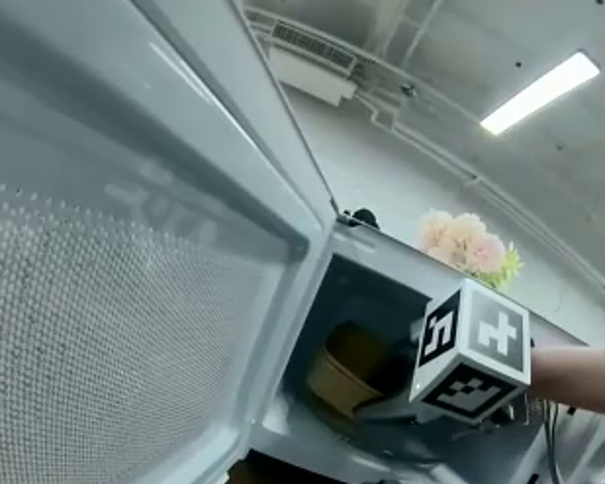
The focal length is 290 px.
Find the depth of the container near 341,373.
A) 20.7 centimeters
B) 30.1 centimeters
B
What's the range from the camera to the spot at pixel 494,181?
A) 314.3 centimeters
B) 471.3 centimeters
A
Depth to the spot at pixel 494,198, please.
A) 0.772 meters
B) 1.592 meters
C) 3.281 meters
C
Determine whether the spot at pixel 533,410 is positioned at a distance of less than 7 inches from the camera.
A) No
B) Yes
A
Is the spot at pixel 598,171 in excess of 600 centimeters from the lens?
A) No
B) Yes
A
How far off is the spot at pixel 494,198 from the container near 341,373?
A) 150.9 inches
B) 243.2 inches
A
